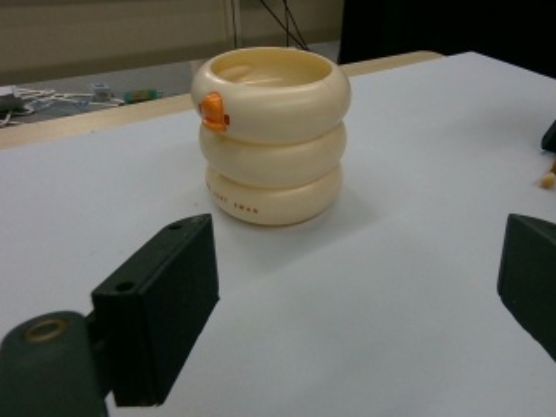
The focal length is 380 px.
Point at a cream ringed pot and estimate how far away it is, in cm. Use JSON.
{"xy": [273, 138], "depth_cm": 22.1}
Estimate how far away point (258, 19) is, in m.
1.63
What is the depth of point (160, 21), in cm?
143.8
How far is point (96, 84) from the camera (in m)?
2.04
